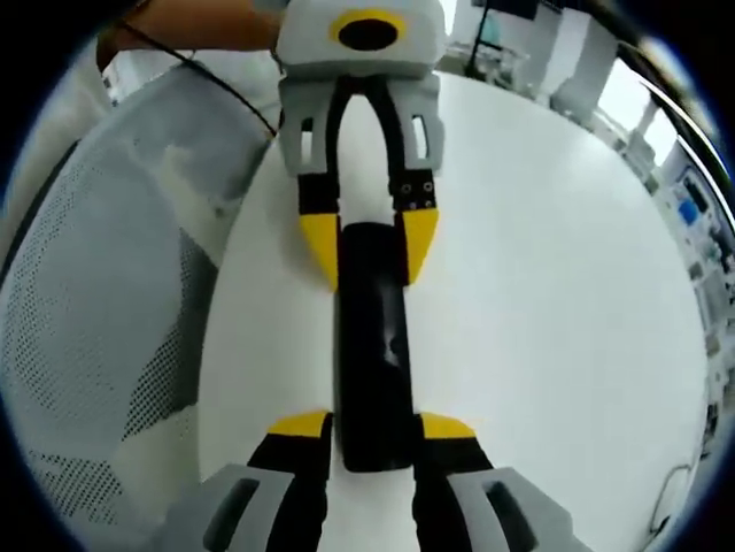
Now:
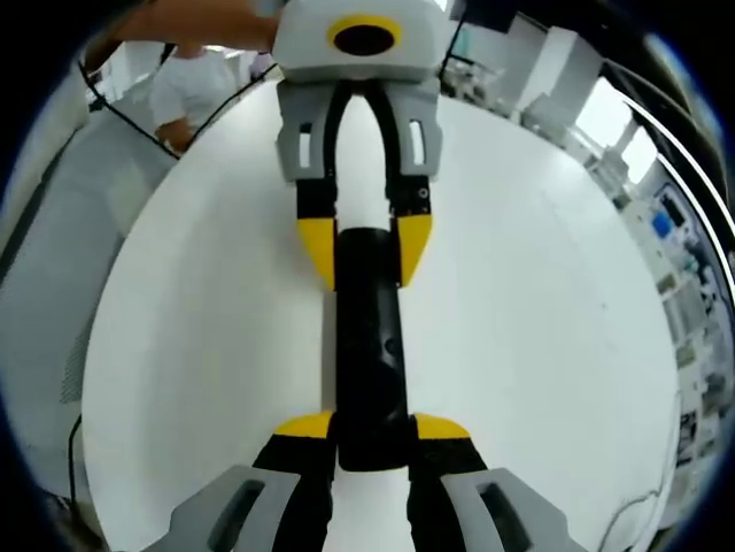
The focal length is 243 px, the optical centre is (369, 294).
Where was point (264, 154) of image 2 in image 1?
hidden
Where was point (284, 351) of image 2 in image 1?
[514, 348]
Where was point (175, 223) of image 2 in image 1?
hidden
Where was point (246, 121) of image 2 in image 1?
hidden
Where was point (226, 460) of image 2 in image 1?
hidden
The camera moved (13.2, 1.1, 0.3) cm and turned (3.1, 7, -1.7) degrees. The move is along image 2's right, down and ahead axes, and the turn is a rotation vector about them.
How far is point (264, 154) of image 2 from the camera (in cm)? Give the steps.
In image 1: hidden, so can't triangulate
Estimated depth ≈ 23.8 cm
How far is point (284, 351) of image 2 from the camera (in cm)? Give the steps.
In image 1: (514, 348)
Lens distortion: too large to triangulate
Estimated depth ≈ 14.4 cm
